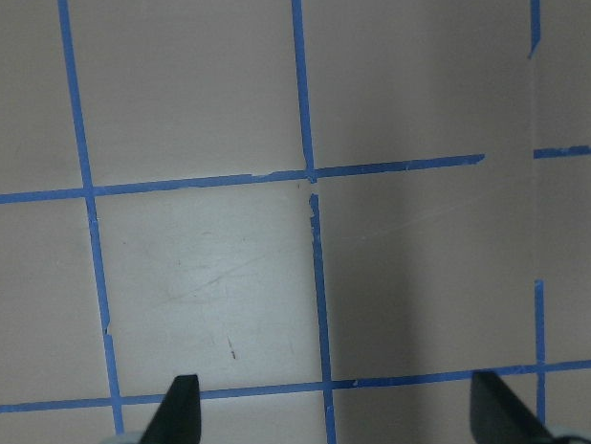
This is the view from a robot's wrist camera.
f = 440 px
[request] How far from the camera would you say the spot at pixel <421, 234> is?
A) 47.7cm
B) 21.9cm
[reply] A)
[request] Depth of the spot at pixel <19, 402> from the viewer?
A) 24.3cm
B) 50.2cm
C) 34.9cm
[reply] B)
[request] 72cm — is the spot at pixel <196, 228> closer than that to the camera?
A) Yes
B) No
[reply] A)
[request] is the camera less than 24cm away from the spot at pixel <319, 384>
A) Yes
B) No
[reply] B)
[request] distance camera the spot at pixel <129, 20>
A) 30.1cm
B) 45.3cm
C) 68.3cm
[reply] B)
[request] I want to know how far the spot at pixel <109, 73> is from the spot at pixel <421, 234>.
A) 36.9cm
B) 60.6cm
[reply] A)
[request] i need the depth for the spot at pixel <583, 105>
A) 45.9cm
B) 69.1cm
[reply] A)
